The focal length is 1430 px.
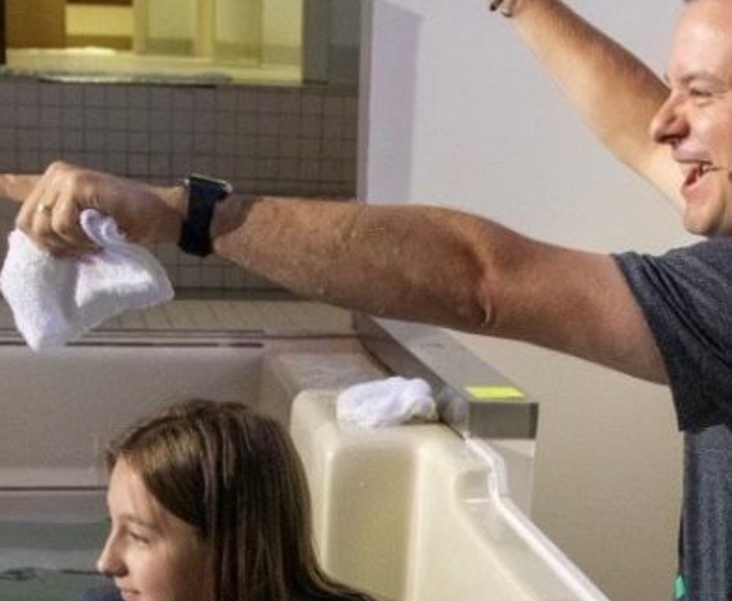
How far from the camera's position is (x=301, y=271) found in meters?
1.03

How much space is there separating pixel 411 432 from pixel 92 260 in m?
1.15

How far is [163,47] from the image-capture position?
20.5ft

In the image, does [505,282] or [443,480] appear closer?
[505,282]

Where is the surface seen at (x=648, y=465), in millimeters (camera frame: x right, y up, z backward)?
(557, -325, -2778)

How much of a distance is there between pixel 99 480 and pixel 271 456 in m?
1.55

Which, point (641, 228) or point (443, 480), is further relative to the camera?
point (641, 228)

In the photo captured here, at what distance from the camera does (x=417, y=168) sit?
8.72 ft

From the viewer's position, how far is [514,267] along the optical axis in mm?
1040

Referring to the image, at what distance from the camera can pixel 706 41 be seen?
1241mm

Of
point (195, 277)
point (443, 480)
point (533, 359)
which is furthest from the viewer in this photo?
point (195, 277)

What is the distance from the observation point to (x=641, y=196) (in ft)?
9.02

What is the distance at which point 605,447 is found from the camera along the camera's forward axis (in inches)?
109

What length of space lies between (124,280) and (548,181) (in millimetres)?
1744

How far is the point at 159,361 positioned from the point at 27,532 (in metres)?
0.40

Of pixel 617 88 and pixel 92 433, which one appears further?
pixel 92 433

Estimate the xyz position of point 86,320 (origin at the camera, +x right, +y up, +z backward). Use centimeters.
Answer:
(-21, -2, -110)

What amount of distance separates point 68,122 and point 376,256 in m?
2.84

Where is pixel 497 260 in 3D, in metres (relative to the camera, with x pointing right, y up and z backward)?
(0.10, 0.03, -1.04)

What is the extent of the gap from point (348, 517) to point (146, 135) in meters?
1.90

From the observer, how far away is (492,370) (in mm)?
2297

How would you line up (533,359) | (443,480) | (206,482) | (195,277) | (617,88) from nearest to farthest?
(206,482)
(617,88)
(443,480)
(533,359)
(195,277)

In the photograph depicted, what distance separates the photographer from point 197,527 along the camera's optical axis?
3.99 feet
